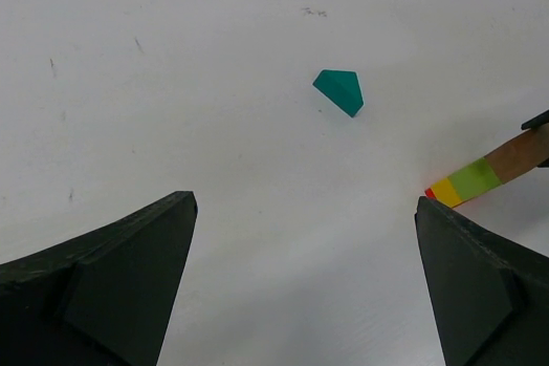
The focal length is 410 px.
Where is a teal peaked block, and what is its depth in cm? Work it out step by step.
Location: (338, 86)
Endpoints: (324, 70), (363, 103)
Apparent size = sqrt((363 - 324)^2 + (103 - 70)^2) = 51 px
Physical size: about 4.5 cm
Distance = focal length * physical size / apparent size = 410 * 4.5 / 51 = 36.2 cm
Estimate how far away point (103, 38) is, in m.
0.325
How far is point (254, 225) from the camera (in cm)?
30.9
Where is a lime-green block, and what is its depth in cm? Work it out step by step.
Location: (477, 178)
Endpoints: (467, 165), (482, 193)
Apparent size = sqrt((482 - 467)^2 + (193 - 165)^2) = 32 px
Physical size: about 2.4 cm
Distance = focal length * physical size / apparent size = 410 * 2.4 / 32 = 30.8 cm
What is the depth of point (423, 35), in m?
0.462
